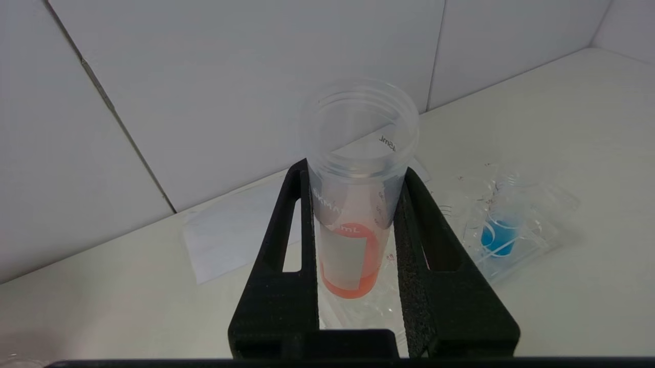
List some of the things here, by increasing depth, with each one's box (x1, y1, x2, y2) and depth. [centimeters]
1. white paper sheet: [183, 177, 301, 284]; 37.6 cm
2. clear plastic bag: [319, 164, 580, 357]; 38.7 cm

